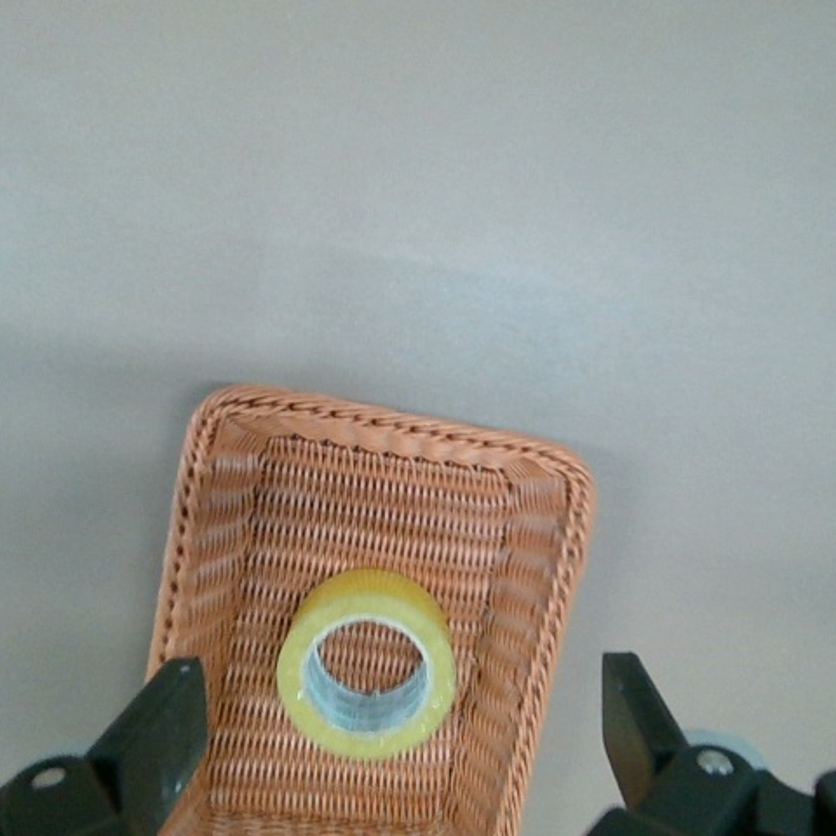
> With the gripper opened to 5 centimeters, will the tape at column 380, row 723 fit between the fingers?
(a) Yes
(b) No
(b) No
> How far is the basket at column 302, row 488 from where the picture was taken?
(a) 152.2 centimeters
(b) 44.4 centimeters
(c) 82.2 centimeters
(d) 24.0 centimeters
(b) 44.4 centimeters
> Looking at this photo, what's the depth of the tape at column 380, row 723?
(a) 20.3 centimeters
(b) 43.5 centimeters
(b) 43.5 centimeters
